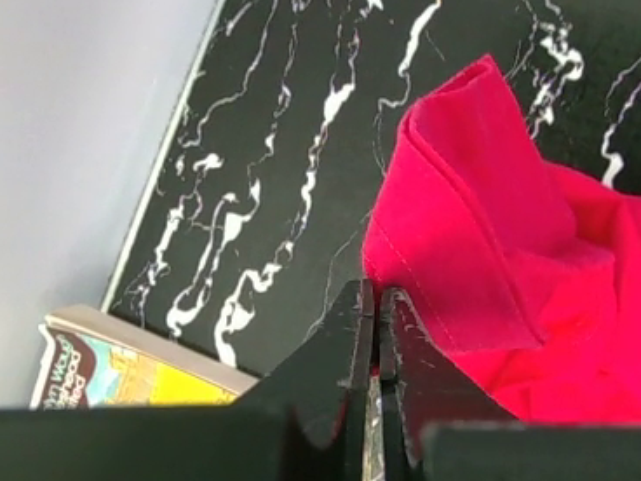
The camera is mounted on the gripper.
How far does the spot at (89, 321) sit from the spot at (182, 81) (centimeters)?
distance from the spot at (182, 81) to the spot at (89, 321) is roughly 18.1 centimeters

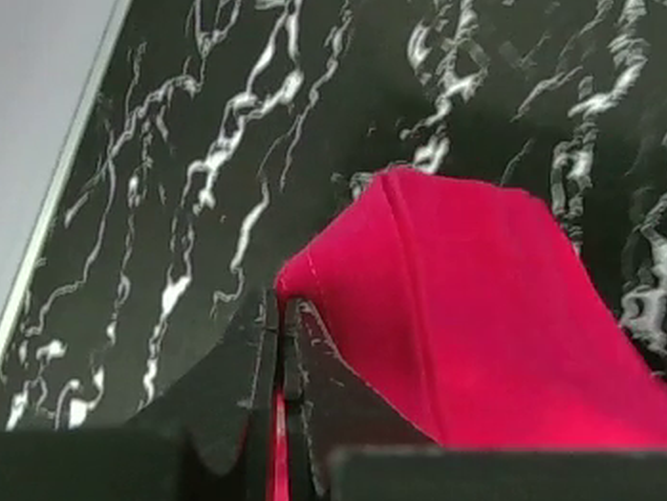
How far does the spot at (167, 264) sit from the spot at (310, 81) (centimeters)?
distance from the spot at (310, 81) to the spot at (167, 264) is roughly 15.9 centimeters

